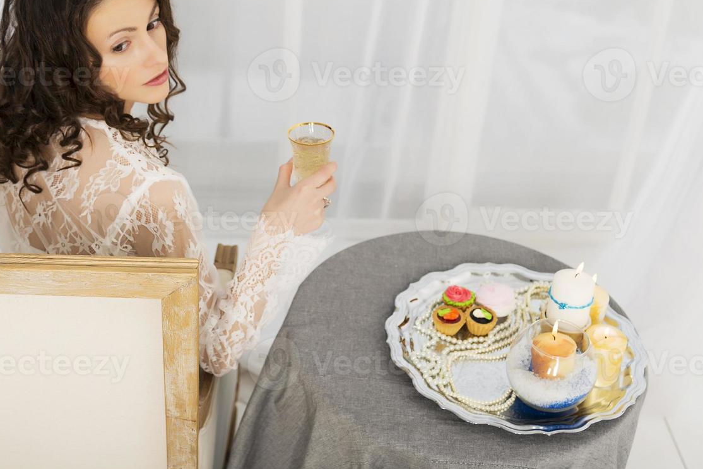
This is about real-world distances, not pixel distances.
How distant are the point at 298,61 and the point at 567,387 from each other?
1.38 m

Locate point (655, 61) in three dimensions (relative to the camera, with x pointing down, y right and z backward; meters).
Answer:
(-0.51, 0.89, -2.38)

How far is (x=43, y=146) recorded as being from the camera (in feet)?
4.60

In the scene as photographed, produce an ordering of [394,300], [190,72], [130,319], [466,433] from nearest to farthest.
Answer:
[130,319] < [466,433] < [394,300] < [190,72]

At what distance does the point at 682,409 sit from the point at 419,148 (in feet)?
3.59

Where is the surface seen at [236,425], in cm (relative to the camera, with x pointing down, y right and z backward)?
(51, -31, -212)

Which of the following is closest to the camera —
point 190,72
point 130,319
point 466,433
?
point 130,319

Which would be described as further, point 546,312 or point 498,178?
point 498,178

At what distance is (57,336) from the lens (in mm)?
1058

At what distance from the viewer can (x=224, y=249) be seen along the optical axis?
1.89 metres

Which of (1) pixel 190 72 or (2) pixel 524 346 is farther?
(1) pixel 190 72

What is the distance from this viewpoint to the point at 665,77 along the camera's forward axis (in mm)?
2411

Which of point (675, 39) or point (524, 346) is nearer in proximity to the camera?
point (524, 346)

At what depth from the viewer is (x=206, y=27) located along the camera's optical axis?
2.24m

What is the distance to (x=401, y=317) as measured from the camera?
1560 mm

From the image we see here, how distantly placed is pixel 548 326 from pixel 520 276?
14.4 inches

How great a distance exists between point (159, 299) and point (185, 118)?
4.89 feet

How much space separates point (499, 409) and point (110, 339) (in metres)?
0.67

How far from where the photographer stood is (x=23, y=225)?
150cm

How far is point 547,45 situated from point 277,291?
1305 millimetres

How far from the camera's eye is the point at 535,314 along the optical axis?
5.23ft

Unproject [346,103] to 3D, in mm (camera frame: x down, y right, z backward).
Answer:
(-399, -15, -2430)

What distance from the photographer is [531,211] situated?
8.93 feet
